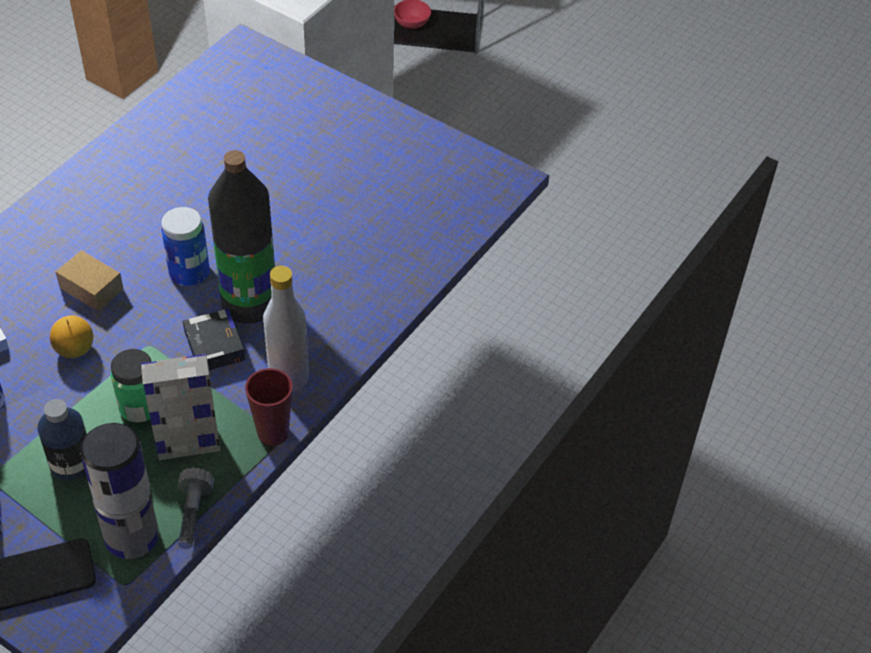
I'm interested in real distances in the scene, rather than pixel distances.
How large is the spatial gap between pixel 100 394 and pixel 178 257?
0.244 metres

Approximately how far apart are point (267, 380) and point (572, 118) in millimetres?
1947

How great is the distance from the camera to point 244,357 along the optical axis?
7.064ft

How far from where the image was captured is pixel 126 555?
1922 mm

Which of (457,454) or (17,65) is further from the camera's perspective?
(17,65)

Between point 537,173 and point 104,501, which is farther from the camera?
point 537,173

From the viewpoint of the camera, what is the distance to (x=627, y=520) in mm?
2472

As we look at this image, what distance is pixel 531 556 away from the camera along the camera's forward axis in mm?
1965

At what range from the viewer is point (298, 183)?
2.403 meters

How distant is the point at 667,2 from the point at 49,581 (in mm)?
2796

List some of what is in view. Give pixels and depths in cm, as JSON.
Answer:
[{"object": "bottle", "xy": [242, 239], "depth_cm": 206.1}]

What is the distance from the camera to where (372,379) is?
3.194 meters

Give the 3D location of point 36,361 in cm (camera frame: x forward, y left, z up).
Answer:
(214.6, 60.0, -5.3)

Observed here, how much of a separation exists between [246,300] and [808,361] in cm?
159.1

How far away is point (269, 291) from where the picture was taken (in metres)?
2.174

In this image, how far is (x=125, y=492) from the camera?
5.939 feet

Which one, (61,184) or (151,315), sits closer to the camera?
(151,315)

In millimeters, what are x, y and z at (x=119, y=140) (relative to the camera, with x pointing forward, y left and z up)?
(2457, 544, 321)
